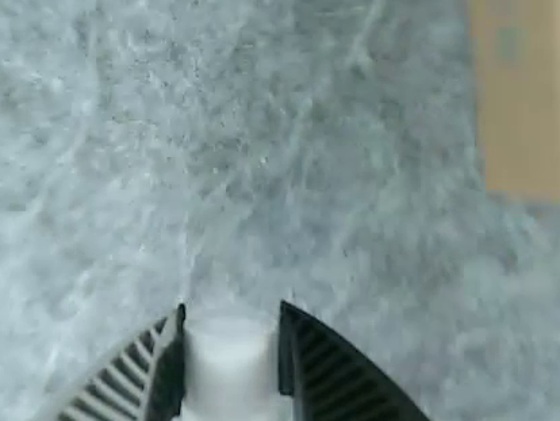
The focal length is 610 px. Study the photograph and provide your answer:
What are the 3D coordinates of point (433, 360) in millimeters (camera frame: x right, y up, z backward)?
(45, -44, -176)

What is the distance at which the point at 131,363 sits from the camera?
0.362 feet

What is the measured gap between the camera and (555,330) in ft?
0.58

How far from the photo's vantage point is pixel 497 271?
17.3cm

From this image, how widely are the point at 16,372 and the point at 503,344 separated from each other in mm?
143

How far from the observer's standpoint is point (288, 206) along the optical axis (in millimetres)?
171

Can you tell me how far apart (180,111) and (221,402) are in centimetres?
8.2

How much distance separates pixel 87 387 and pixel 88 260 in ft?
0.24

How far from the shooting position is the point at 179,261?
0.17m

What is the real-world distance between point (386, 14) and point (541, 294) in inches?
3.50

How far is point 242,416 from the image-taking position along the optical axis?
4.78 inches

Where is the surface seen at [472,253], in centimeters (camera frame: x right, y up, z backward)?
(5.4, -1.2, -17.3)

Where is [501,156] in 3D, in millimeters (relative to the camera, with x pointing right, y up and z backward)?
(55, 13, -156)

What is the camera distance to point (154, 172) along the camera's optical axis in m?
0.17

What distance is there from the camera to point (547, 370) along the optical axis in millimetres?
177

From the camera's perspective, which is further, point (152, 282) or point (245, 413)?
point (152, 282)

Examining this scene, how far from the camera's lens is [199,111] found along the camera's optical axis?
0.17 metres

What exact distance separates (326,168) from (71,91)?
0.237 ft

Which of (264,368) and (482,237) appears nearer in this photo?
(264,368)

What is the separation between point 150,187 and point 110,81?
1.17 inches
